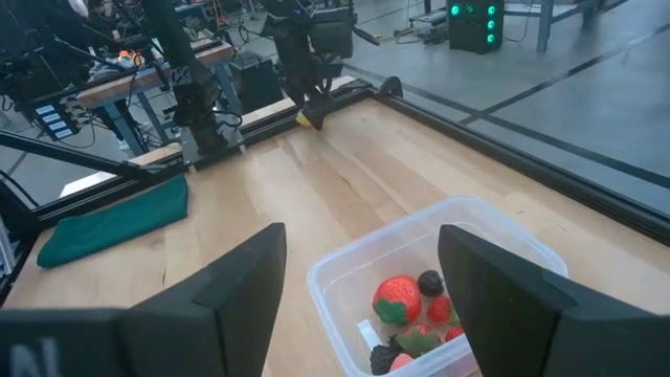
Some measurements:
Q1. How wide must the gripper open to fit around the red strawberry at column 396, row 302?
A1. 4.2 cm.

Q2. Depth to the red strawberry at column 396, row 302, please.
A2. 30.2 cm.

